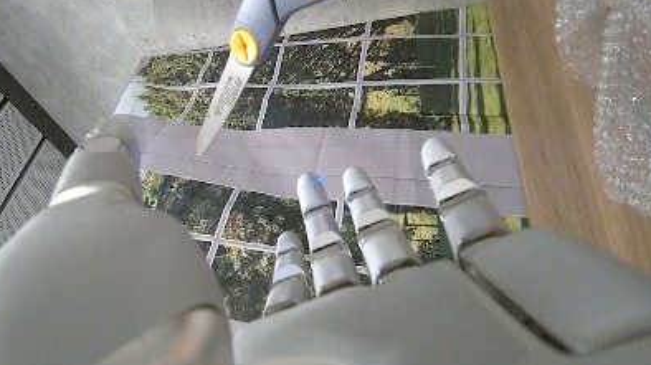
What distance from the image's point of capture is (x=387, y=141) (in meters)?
0.716

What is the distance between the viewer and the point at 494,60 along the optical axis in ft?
2.614

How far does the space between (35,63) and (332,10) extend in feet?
3.512

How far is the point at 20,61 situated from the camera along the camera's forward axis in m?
1.169

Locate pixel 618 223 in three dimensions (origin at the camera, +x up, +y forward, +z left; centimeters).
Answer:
(-3.6, 39.0, -26.6)

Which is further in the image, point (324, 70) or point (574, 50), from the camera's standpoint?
point (324, 70)

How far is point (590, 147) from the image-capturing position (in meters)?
0.445

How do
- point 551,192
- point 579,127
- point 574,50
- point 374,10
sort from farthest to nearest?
point 374,10, point 551,192, point 579,127, point 574,50

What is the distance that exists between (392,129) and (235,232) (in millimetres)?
345

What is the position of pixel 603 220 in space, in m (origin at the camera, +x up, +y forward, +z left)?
(-0.036, 0.413, -0.268)

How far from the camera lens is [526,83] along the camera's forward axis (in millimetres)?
635

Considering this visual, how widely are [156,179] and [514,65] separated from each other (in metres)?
0.671

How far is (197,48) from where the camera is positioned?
99.3 cm

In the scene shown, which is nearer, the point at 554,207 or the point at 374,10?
the point at 554,207

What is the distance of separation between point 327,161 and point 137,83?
1.857 ft

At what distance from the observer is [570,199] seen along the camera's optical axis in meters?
0.479

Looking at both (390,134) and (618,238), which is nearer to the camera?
(618,238)

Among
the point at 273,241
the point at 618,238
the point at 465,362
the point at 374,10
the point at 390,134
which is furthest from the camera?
the point at 374,10

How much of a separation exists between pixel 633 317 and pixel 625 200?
1.167ft

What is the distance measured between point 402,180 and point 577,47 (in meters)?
0.343

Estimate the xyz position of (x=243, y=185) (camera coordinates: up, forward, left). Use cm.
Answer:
(-0.6, 68.6, 16.0)

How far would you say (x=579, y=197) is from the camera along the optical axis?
0.462m

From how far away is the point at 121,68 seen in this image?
115.3cm
